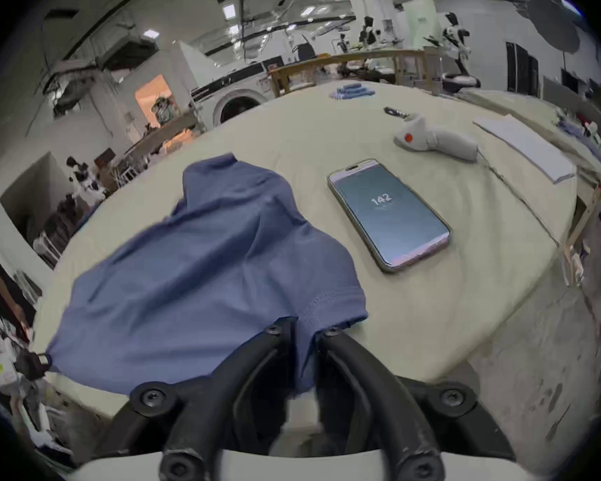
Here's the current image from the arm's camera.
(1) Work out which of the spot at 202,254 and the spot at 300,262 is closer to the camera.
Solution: the spot at 300,262
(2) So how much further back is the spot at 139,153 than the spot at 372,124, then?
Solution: 94.0 cm
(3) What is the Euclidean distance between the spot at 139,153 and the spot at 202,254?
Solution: 188.6 cm
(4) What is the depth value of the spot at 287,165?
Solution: 31.1 cm
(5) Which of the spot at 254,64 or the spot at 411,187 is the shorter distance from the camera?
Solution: the spot at 411,187
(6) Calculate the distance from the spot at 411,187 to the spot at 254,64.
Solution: 155.1 cm
